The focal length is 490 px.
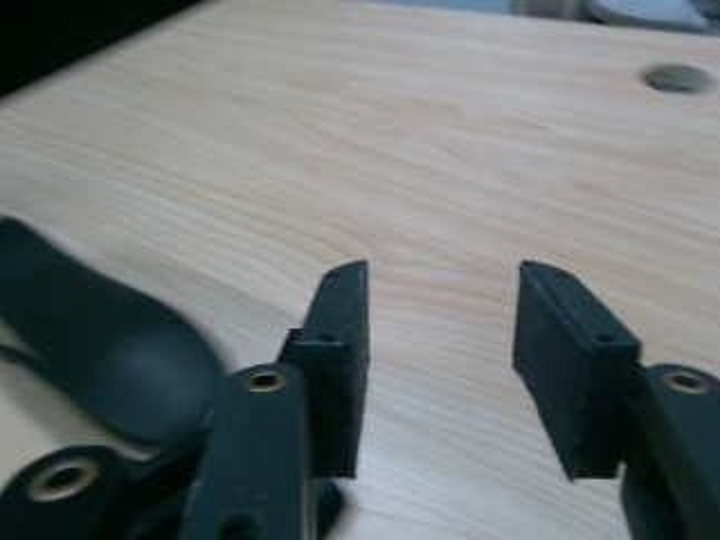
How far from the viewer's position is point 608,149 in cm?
30.2

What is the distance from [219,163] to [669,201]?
11.60 inches

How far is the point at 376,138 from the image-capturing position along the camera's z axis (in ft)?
1.152

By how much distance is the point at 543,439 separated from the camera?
0.607 feet

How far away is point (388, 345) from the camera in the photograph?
0.228m

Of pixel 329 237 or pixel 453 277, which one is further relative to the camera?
pixel 329 237

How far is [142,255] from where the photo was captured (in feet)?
0.993

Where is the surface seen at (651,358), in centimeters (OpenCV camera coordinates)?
(12.5, 3.8, 19.9)

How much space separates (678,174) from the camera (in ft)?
0.903

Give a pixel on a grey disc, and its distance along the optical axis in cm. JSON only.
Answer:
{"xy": [676, 75], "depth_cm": 35.2}

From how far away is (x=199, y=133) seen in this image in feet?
1.293

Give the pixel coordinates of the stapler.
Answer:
(84, 325)

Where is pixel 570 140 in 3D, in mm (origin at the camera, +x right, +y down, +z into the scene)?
(140, -86, 315)

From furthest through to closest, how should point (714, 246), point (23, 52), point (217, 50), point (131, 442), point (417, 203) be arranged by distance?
point (23, 52) > point (217, 50) > point (417, 203) > point (714, 246) > point (131, 442)

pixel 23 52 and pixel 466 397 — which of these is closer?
pixel 466 397

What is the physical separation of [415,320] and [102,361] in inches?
5.47

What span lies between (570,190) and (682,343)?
114mm

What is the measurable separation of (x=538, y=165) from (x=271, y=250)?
0.569 feet

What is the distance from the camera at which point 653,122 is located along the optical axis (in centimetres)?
31.5
